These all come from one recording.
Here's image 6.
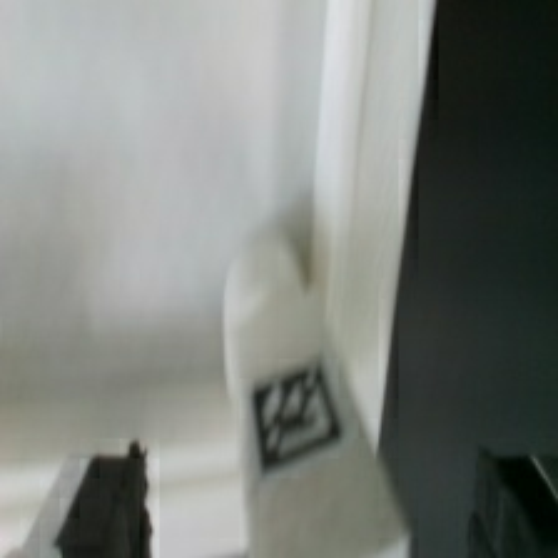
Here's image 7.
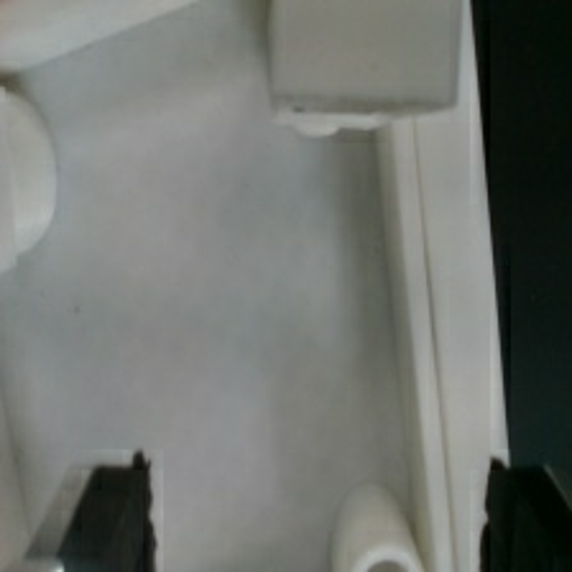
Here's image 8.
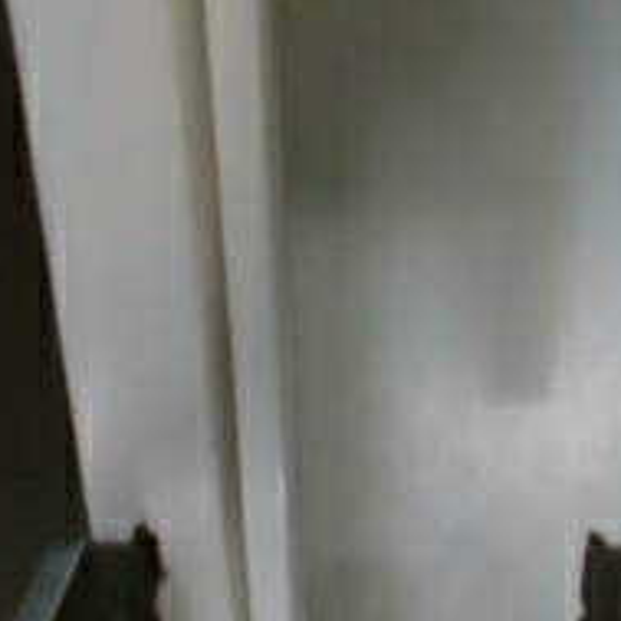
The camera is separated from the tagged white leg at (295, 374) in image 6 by 111 millimetres.
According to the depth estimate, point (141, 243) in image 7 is 155 millimetres from the camera.
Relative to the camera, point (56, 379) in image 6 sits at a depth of 157 millimetres.
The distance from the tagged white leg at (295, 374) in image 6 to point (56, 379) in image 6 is 104 millimetres.
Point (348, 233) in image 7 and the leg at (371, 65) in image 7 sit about 97 millimetres from each other.
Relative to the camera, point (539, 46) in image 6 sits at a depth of 165 millimetres.
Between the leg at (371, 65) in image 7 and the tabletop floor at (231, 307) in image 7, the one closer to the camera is the leg.
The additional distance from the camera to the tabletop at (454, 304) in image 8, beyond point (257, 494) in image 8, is 22 millimetres.
